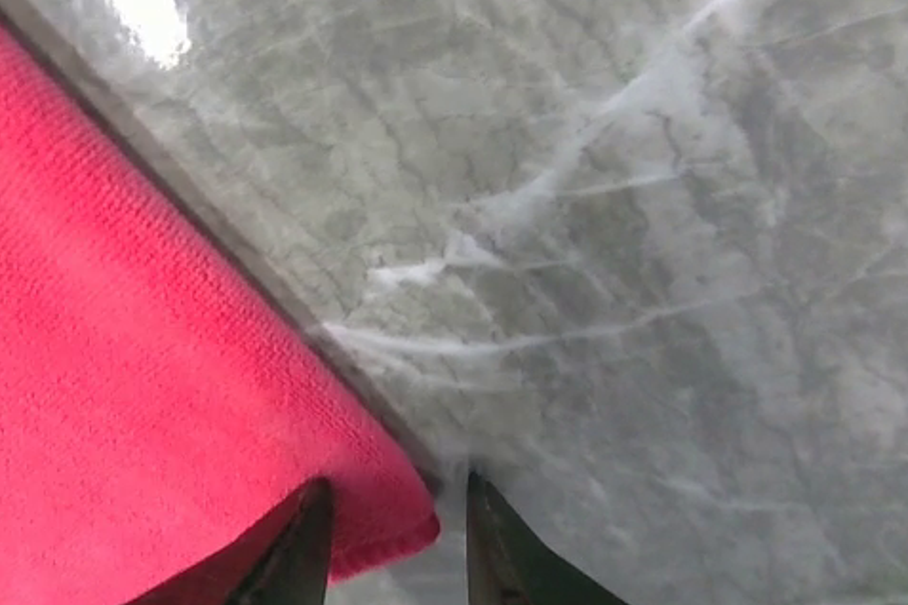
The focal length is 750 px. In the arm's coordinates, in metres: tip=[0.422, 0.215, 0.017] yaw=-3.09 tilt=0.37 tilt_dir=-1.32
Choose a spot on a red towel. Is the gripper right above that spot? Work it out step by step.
Red towel: at (54, 404)
Where the gripper would land: (395, 494)
Offset right in the image ≈ -0.064 m
Offset up in the image ≈ 0.019 m
Image right, in the arm's axes = (cos(yaw), sin(yaw)) = (cos(-3.09), sin(-3.09)) = (-0.999, -0.052)
Image up, in the arm's axes = (-sin(yaw), cos(yaw)) = (0.052, -0.999)
Move = offset right * image right + offset up * image up = -0.064 * (-0.999, -0.052) + 0.019 * (0.052, -0.999) = (0.065, -0.016) m
Target = tip + move = (0.422, 0.215) + (0.065, -0.016) = (0.487, 0.199) m
Length of the move = sqrt(0.065^2 + (-0.016)^2) = 0.067 m
Lined up (within 0.02 m)? 0.067 >= 0.02, so no
